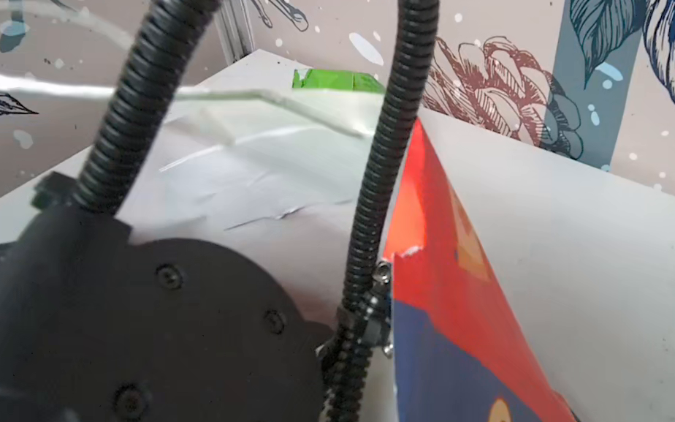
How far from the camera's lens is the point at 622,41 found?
0.464 metres

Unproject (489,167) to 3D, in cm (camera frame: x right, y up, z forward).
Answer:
(18.4, 5.0, 56.6)

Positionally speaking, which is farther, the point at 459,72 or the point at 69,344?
the point at 459,72

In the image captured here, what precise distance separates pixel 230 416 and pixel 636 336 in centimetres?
39.7

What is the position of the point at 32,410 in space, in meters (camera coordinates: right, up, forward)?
(-0.049, -0.030, 0.092)

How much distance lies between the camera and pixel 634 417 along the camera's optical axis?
1.150ft

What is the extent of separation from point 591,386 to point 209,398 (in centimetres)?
35.8

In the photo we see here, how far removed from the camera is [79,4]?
0.702 m

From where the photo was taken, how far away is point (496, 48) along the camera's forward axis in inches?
22.37

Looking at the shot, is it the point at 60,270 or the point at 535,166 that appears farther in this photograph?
the point at 535,166

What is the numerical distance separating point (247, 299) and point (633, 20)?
19.33 inches

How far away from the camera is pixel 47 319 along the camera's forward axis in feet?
0.326

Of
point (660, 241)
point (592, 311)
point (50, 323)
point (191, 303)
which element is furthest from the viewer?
point (660, 241)

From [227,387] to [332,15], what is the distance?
0.677 metres

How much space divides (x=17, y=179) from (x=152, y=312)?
73.2 cm

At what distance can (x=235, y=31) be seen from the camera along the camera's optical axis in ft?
2.842

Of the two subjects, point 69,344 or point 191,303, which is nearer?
point 69,344

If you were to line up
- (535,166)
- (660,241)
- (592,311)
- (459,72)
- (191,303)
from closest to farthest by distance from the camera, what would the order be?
1. (191,303)
2. (592,311)
3. (660,241)
4. (535,166)
5. (459,72)

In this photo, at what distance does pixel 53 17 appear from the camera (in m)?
0.688

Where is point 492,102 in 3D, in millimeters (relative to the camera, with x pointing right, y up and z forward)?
(203, 133, 611)

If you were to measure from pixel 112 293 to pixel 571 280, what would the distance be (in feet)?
1.404

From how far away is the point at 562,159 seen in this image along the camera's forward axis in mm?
555

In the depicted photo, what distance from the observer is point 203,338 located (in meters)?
0.119
